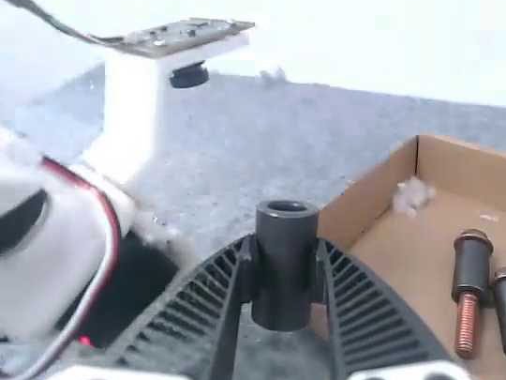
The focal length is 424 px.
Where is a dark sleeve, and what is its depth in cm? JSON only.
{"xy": [286, 222], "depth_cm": 11.5}
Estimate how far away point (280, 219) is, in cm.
11.5
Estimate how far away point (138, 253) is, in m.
0.137
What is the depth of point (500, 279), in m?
0.212
